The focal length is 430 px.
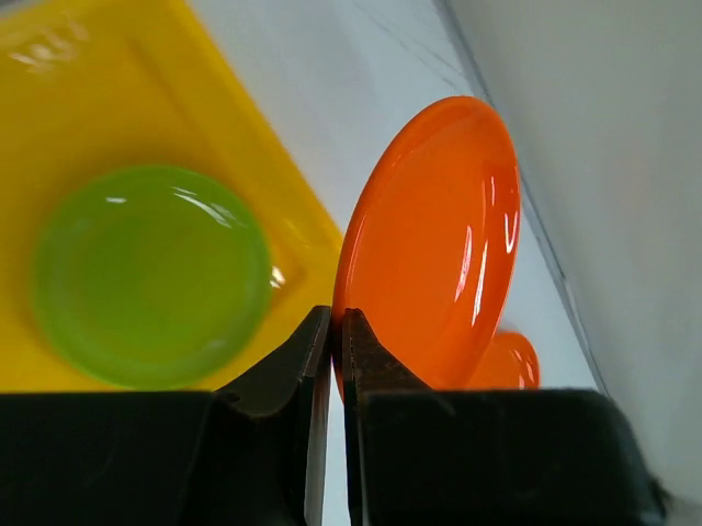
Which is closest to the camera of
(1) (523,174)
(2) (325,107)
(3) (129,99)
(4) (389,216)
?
(4) (389,216)

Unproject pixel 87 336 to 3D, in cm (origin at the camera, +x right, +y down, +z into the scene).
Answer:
(-16.8, 4.3, 26.7)

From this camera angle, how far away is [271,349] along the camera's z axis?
1.088 feet

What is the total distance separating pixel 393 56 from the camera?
16.53 inches

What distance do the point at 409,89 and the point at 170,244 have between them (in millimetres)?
284

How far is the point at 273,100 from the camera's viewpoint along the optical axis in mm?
347

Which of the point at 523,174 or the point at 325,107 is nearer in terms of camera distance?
the point at 325,107

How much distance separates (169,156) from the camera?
30.0 centimetres

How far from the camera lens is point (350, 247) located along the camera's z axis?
13.1 centimetres

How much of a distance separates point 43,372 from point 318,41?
0.326m

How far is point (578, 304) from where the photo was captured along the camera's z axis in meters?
0.632

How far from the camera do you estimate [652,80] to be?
38.9 cm

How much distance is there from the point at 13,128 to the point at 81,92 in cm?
4.5

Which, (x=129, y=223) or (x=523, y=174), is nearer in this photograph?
(x=129, y=223)

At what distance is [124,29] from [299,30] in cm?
15.1

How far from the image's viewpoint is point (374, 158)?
1.344 feet

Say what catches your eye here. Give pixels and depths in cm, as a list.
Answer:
- orange plate (432, 241): 17.0 cm

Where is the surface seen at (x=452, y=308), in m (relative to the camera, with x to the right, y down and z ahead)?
(0.043, 0.017, 0.189)
